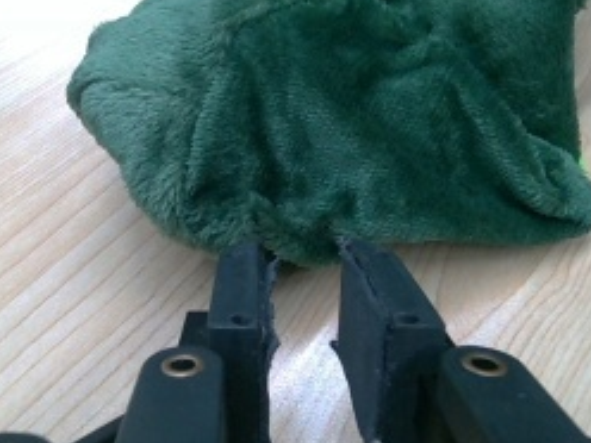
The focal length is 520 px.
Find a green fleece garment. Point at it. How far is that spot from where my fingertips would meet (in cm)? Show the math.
Where the fingertips would meet: at (294, 289), depth ≈ 11.4 cm
Green fleece garment: at (318, 105), depth ≈ 13.0 cm
Ahead = object depth − fingertip depth = 13.0 − 11.4 = 1.6 cm
Right of the fingertips ≈ 0.7 cm
Down from the fingertips ≈ -4.5 cm
Distance = √(ahead² + right² + down²) = √(1.6² + 0.7² + (-4.5)²) = 4.8 cm
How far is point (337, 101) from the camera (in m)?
0.132
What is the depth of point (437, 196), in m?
0.136
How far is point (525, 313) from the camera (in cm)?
14.3
